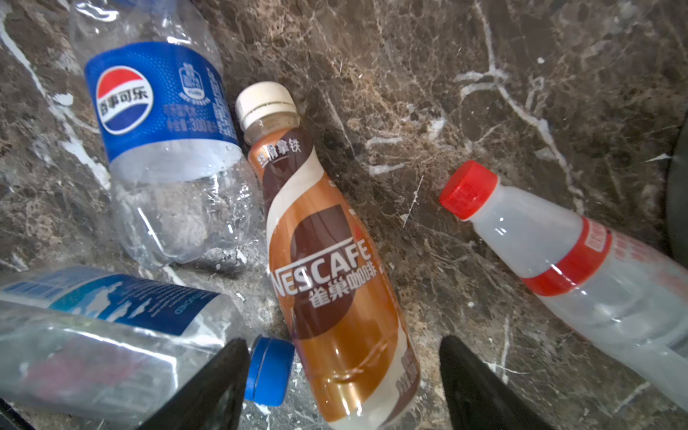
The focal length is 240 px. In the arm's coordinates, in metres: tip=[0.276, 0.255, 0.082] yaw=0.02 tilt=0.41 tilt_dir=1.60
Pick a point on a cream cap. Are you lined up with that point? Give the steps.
Cream cap: pixel (266, 102)
Where the gripper would land: (341, 338)
Gap right in the image ≈ -0.039 m
Gap up in the image ≈ 0.103 m
Image right, in the arm's axes = (cos(yaw), sin(yaw)) = (cos(0.02), sin(0.02)) = (1.000, 0.020)
Image up, in the arm's axes = (-sin(yaw), cos(yaw)) = (-0.020, 1.000)
Move = gap right × image right + gap up × image up = -0.039 × (1.000, 0.020) + 0.103 × (-0.020, 1.000) = (-0.041, 0.102) m
New position = tip + move = (0.276, 0.255) + (-0.041, 0.102) = (0.235, 0.357) m
Distance to move = √((-0.041)² + 0.102²) = 0.110 m
Lined up (within 0.02 m)? 0.110 ≥ 0.02, so no
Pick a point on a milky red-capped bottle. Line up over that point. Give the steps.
Milky red-capped bottle: pixel (558, 253)
Where the gripper would land: (341, 338)
Gap right in the image ≈ 0.111 m
Gap up in the image ≈ 0.030 m
Image right, in the arm's axes = (cos(yaw), sin(yaw)) = (cos(0.02), sin(0.02)) = (1.000, 0.020)
Image up, in the arm's axes = (-sin(yaw), cos(yaw)) = (-0.020, 1.000)
Move = gap right × image right + gap up × image up = 0.111 × (1.000, 0.020) + 0.030 × (-0.020, 1.000) = (0.110, 0.032) m
New position = tip + move = (0.276, 0.255) + (0.110, 0.032) = (0.386, 0.287) m
Distance to move = √(0.110² + 0.032²) = 0.115 m
Lined up already (within 0.02 m)? 0.115 ≥ 0.02, so no
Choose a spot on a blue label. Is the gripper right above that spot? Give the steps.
Blue label: pixel (159, 111)
Where the gripper would land: (341, 338)
Gap right in the image ≈ -0.076 m
Gap up in the image ≈ 0.090 m
Image right, in the arm's axes = (cos(yaw), sin(yaw)) = (cos(0.02), sin(0.02)) = (1.000, 0.020)
Image up, in the arm's axes = (-sin(yaw), cos(yaw)) = (-0.020, 1.000)
Move = gap right × image right + gap up × image up = -0.076 × (1.000, 0.020) + 0.090 × (-0.020, 1.000) = (-0.078, 0.088) m
New position = tip + move = (0.276, 0.255) + (-0.078, 0.088) = (0.198, 0.343) m
Distance to move = √((-0.078)² + 0.088²) = 0.118 m
Lined up (within 0.02 m)? 0.118 ≥ 0.02, so no
